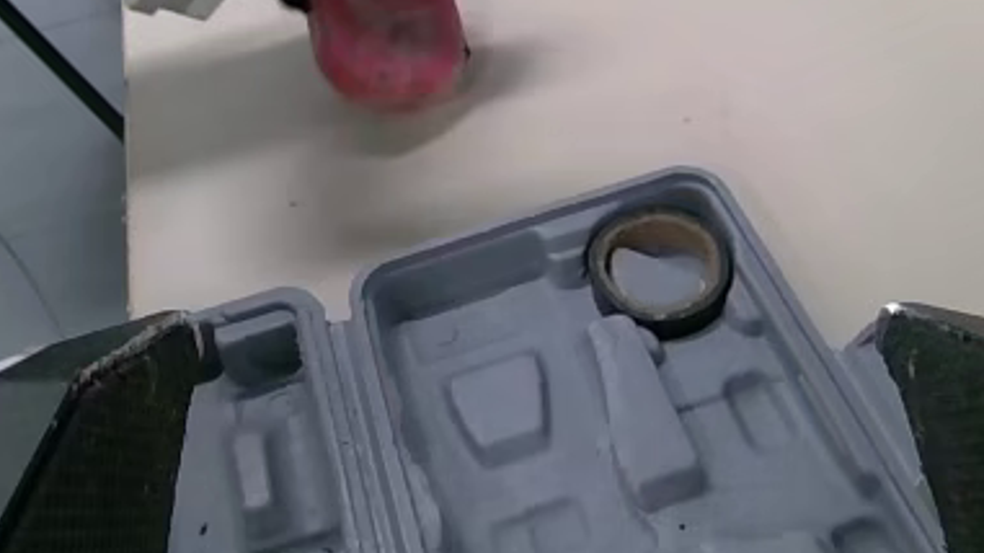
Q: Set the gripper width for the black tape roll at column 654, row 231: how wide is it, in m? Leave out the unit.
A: 0.044
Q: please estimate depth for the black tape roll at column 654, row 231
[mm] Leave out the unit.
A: 317
